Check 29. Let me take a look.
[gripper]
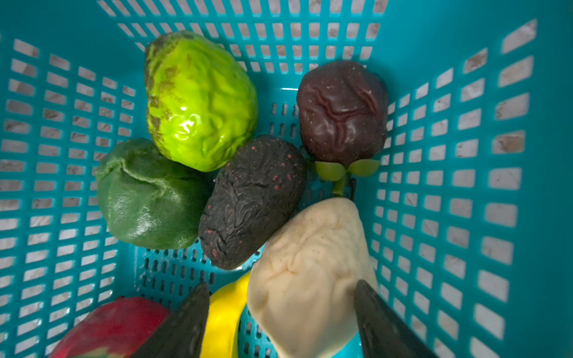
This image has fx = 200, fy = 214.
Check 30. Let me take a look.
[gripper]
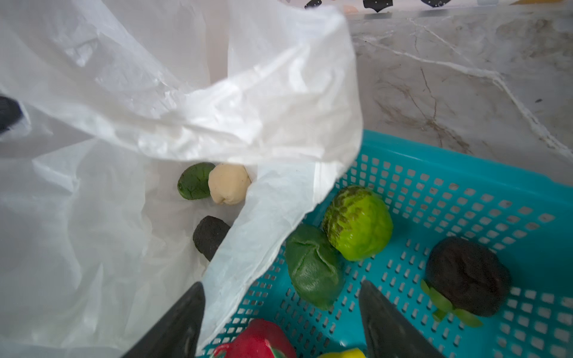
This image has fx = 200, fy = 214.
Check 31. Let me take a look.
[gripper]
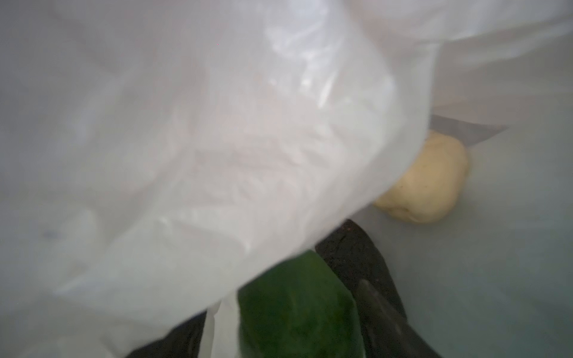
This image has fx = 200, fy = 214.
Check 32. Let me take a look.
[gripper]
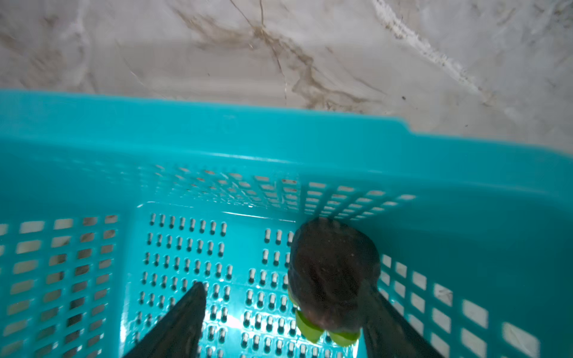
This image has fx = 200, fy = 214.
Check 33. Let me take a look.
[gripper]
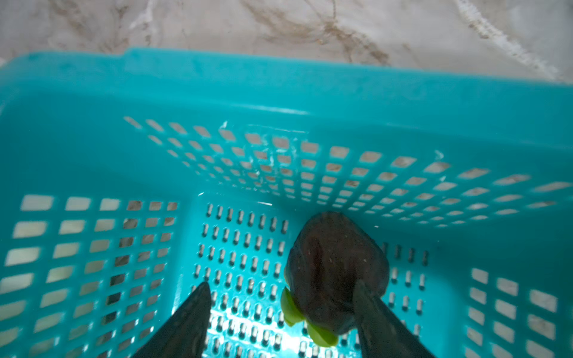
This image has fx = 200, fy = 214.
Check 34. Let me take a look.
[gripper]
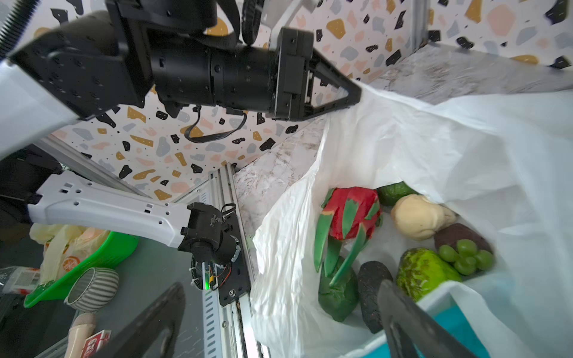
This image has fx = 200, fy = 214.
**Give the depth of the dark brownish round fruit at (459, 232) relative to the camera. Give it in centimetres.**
About 26.6 centimeters.

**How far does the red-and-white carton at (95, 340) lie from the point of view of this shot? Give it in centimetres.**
About 47.7 centimeters.

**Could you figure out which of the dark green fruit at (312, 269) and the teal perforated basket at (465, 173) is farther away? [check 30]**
The dark green fruit.

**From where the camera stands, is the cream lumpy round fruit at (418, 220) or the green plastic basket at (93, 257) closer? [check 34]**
The cream lumpy round fruit.

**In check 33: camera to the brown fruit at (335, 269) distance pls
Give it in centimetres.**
About 10.7 centimeters.

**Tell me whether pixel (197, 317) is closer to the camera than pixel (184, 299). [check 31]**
Yes.

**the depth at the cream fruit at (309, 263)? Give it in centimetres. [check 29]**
About 10.0 centimeters.

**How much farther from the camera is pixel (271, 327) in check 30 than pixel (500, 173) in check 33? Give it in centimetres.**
15.8 centimeters.

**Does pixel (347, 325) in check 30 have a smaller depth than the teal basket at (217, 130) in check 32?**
No.

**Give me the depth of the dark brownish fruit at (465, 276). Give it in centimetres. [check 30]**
About 16.8 centimeters.

